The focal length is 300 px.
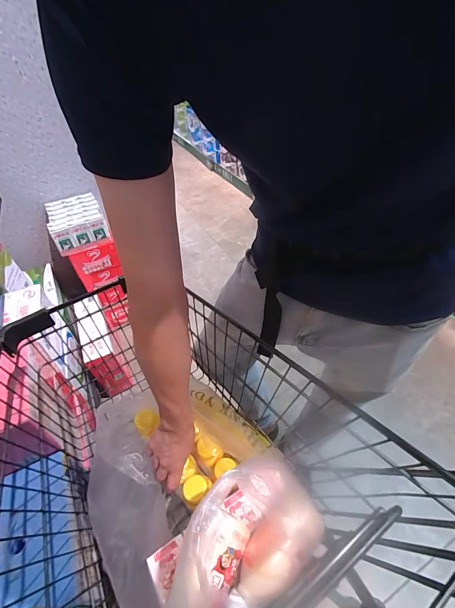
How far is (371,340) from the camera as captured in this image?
43.3cm

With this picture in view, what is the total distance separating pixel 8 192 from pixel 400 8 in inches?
55.10

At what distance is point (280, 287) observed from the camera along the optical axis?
0.441 meters

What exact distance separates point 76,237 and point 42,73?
549mm

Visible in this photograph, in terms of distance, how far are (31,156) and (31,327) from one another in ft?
3.117

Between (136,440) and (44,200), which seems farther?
(44,200)

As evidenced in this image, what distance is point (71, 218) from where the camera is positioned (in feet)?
3.808

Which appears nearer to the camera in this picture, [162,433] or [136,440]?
[162,433]

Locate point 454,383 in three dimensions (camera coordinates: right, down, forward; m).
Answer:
(0.912, 0.317, 1.194)

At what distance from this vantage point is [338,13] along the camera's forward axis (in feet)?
0.814

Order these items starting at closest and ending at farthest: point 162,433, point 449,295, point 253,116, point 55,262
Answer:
point 253,116 → point 449,295 → point 162,433 → point 55,262

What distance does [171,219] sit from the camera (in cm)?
31.3

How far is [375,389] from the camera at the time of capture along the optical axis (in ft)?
1.650

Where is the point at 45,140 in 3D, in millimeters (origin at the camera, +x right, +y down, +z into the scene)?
(-702, -631, 1149)

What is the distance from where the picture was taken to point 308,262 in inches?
15.57

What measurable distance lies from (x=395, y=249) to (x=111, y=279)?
1.235 metres

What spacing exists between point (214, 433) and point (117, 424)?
0.265 meters

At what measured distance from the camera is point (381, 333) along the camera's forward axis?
1.373ft

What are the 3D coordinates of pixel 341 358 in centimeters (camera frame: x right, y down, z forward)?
(18.6, 8.8, 48.4)

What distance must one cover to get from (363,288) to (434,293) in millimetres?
78

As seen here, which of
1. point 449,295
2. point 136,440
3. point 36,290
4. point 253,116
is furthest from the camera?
point 36,290

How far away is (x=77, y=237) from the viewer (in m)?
1.161

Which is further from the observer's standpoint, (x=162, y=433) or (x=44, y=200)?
(x=44, y=200)
